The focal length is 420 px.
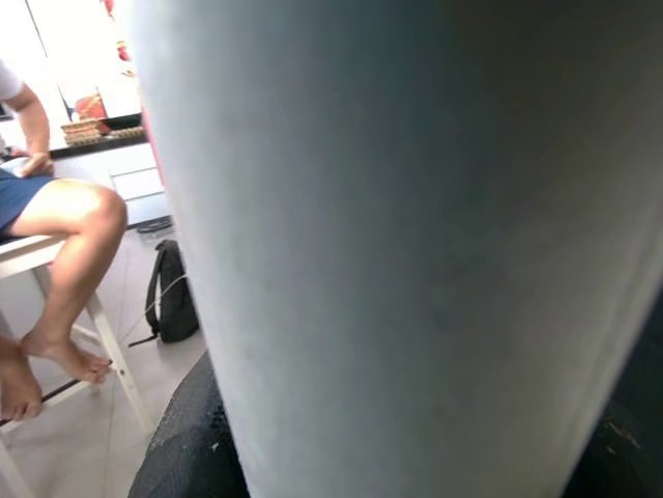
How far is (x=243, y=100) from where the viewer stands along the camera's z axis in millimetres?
52

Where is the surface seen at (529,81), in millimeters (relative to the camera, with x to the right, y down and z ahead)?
(23, -19, 48)

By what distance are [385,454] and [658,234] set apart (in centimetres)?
5.3

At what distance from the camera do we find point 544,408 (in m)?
0.063

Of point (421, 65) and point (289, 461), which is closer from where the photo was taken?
point (421, 65)

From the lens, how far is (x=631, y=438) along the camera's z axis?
0.065m

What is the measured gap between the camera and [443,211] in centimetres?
5.2

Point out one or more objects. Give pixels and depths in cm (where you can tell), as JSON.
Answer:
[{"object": "leg", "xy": [393, 249], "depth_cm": 5.3}, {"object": "backpack", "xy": [171, 296]}, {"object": "person", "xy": [62, 229], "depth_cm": 94.7}]

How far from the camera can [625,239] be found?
5.6cm

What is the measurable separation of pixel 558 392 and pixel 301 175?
0.163ft

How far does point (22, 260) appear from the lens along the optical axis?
947 millimetres

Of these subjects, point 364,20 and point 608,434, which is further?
point 608,434

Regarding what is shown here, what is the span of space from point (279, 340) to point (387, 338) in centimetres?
1.6

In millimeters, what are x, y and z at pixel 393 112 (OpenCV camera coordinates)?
(7, -16, 49)

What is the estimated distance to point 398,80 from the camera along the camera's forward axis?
4.8 cm

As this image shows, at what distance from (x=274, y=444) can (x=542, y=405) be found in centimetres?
4.2

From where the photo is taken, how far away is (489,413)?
0.061m
